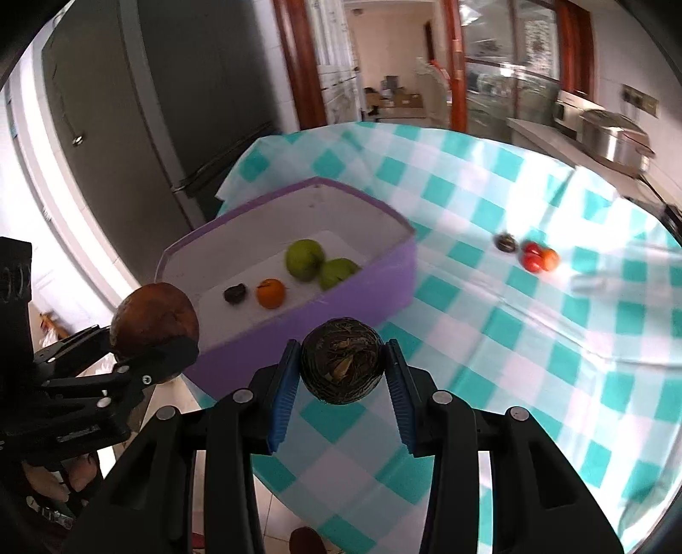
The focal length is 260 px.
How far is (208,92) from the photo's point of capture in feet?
1.760

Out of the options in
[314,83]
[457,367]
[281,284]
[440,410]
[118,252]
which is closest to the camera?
[440,410]

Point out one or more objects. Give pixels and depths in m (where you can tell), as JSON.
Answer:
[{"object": "steel pot", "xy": [614, 137]}, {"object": "dark fridge", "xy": [170, 107], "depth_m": 0.421}, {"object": "small dark round fruit", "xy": [341, 360], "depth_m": 0.101}]

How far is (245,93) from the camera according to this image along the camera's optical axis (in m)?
0.726

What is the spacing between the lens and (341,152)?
1.531ft

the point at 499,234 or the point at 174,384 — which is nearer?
the point at 499,234

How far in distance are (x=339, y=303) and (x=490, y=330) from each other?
0.208 metres

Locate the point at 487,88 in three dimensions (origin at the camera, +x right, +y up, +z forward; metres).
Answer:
(0.831, 1.121, 1.011)

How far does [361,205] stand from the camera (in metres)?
0.370

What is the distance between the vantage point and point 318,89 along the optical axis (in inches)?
39.68

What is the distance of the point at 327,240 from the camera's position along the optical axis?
467 millimetres

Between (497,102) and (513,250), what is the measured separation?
1.250 metres

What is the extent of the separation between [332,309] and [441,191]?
0.358 m

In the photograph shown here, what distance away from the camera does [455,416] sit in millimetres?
64

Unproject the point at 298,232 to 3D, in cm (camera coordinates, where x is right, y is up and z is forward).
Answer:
(-8.1, 9.3, 46.8)

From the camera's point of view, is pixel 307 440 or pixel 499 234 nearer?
pixel 307 440

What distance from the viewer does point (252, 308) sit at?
38.0 cm

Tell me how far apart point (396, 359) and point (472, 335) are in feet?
0.837
